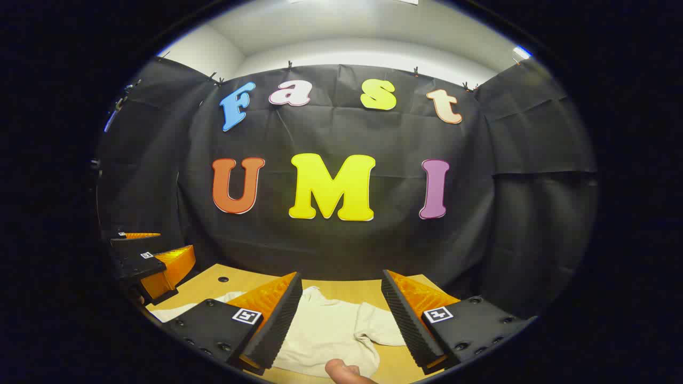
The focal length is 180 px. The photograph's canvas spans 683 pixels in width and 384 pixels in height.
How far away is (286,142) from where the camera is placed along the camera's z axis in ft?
2.392

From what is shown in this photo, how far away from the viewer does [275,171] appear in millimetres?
722

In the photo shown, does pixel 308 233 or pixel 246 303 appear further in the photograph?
pixel 308 233

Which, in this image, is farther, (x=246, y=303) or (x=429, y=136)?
(x=429, y=136)

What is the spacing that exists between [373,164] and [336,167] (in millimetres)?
163

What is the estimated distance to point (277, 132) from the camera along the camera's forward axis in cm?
72.1

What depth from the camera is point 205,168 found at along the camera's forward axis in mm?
695

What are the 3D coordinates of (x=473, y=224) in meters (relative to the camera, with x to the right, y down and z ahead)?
(0.726, 0.177, 0.734)

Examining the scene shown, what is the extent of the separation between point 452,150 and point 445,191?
26.5 cm

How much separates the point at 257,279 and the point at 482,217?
1220 mm

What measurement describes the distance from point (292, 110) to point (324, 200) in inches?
20.95

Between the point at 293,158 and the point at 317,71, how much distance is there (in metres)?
0.648

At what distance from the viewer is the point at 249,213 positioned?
0.723m

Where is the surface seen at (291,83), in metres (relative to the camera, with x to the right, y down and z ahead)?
(-0.290, -0.716, 0.727)

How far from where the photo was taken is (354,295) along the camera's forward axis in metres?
0.577

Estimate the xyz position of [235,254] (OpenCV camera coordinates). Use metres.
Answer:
(-0.577, 0.356, 0.733)

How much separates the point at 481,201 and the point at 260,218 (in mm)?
1169

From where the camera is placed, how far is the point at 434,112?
75.4 cm

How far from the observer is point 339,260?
2.477 feet

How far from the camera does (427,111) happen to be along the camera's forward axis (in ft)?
2.477

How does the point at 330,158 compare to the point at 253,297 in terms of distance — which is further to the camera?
the point at 330,158
